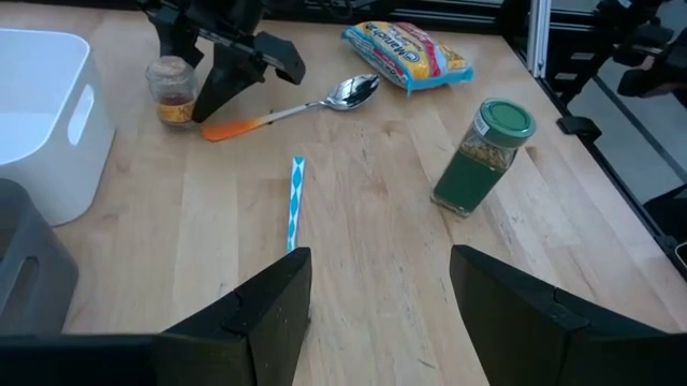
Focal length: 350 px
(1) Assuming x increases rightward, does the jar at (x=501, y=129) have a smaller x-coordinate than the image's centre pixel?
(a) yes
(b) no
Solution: b
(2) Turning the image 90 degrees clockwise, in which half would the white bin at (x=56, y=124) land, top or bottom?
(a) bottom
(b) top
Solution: b
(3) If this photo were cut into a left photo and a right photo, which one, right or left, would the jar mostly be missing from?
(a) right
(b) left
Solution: b
